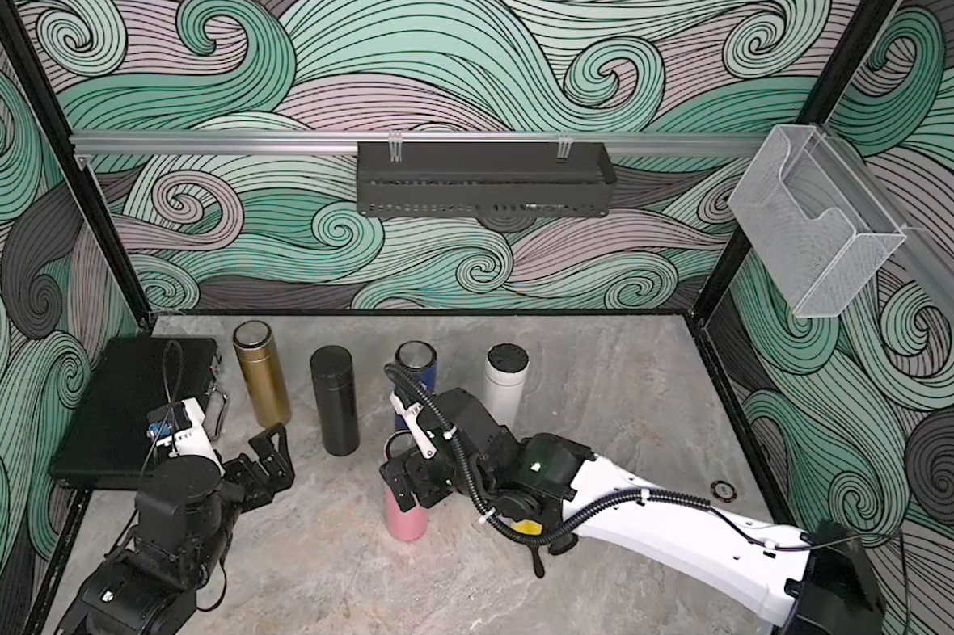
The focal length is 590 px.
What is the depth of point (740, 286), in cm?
114.8
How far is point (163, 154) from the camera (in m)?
1.011
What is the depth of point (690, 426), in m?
1.066
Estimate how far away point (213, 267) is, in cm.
118.6
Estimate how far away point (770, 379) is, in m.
1.062
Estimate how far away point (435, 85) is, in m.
0.915
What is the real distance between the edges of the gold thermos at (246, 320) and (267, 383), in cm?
11.2
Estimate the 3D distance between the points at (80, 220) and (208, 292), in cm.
27.5
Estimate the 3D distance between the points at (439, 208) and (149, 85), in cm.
50.9
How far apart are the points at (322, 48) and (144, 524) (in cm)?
72.4
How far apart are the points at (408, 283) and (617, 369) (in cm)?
44.8
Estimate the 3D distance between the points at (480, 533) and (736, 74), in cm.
81.0
